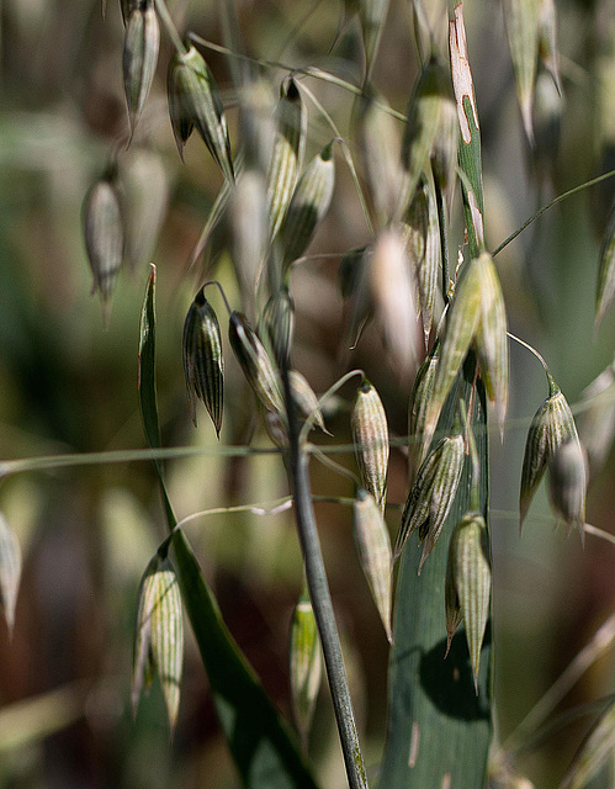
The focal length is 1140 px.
Comparing the slender branch @ x=322, y=598 with the drooping seed @ x=159, y=636, the nearer to the camera is the slender branch.
The 3D distance between the slender branch @ x=322, y=598 and the drooping seed @ x=159, y=636 comes to 4 centimeters.
